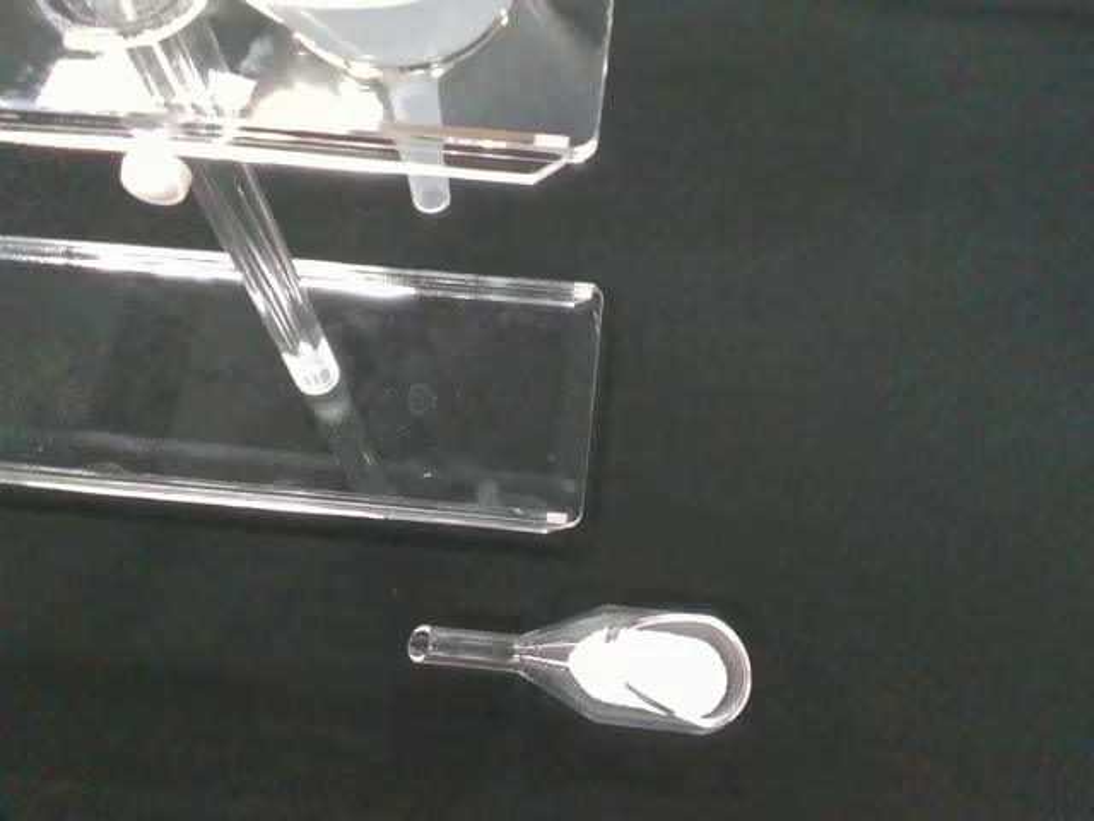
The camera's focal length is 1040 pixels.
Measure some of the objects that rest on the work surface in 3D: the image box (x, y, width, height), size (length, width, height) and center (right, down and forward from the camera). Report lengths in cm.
1. glass weighing funnel: [409, 605, 343, 129]; [10.7, 3.3, 2.0]; [1.0, 7.9, 32.8] cm

